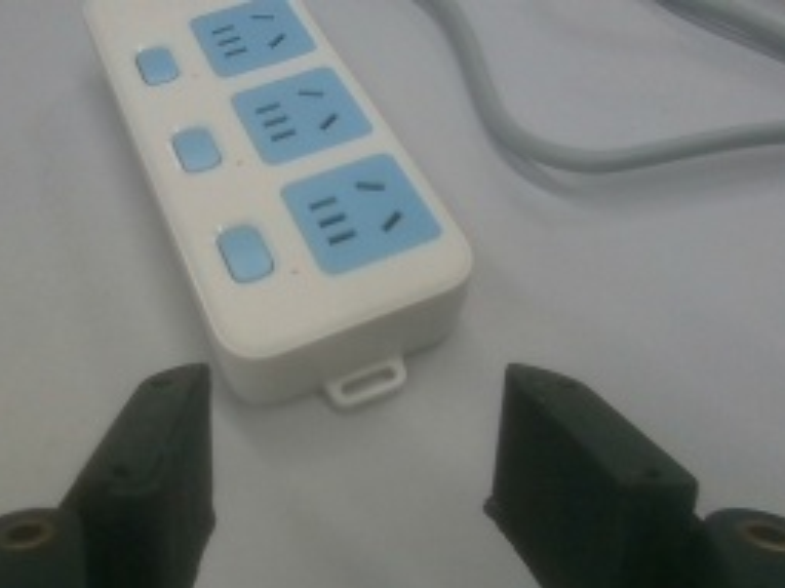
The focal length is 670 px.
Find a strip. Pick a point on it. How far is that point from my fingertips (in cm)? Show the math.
Where the fingertips would meet: pixel (350, 408), depth ≈ 11.2 cm
Strip: pixel (287, 186), depth ≈ 18.6 cm
Ahead = object depth - fingertip depth = 18.6 - 11.2 = 7.4 cm
Right of the fingertips ≈ -1.2 cm
Down from the fingertips ≈ -5.7 cm
Distance = sqrt(ahead^2 + right^2 + down^2) = sqrt(7.4^2 + (-1.2)^2 + (-5.7)^2) = 9.4 cm
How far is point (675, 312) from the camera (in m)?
0.20
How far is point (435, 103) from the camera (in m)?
0.24
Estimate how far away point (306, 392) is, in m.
0.18
